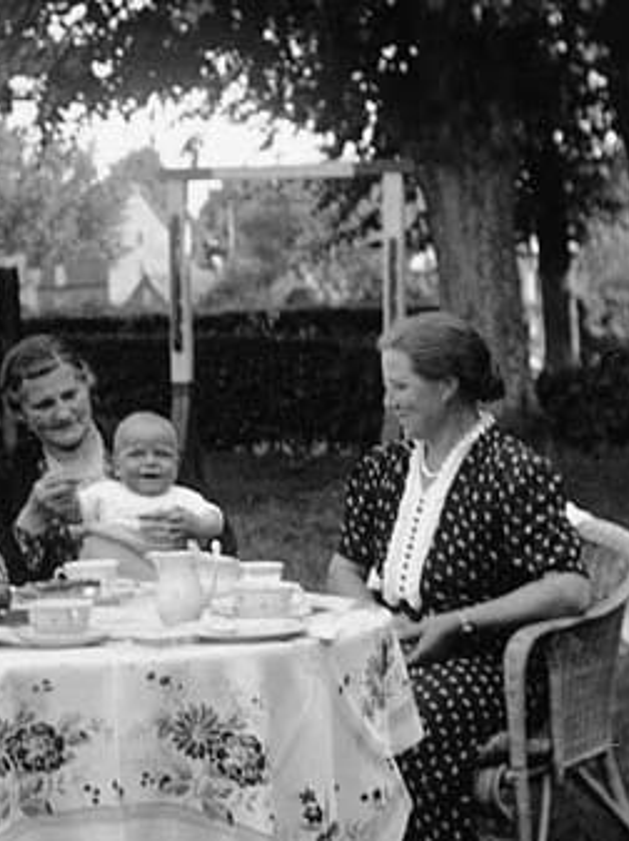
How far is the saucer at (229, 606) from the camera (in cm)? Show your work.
Edges: (210, 605), (313, 607)
True size ≈ 21.3 cm
Apparent size = √((313 - 210)² + (607 - 605)²) = 103 px
Focal length ≈ 1970 px
Distance = focal length · true size / apparent size = 1970 · 21.3 / 103 = 407.4 cm
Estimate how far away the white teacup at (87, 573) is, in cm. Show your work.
Edges: (56, 573), (117, 571)
True size ≈ 14.1 cm
Apparent size = √((117 - 56)² + (573 - 571)²) = 61 px
Distance = focal length · true size / apparent size = 1970 · 14.1 / 61 = 455.4 cm
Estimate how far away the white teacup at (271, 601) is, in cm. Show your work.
Edges: (233, 594), (301, 592)
True size ≈ 13.6 cm
Apparent size = √((301 - 233)² + (594 - 592)²) = 68 px
Distance = focal length · true size / apparent size = 1970 · 13.6 / 68 = 394.0 cm
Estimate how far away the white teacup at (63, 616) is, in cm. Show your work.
Edges: (27, 616), (91, 616)
True size ≈ 12.0 cm
Apparent size = 91 - 27 = 64 px
Distance = focal length · true size / apparent size = 1970 · 12.0 / 64 = 369.4 cm
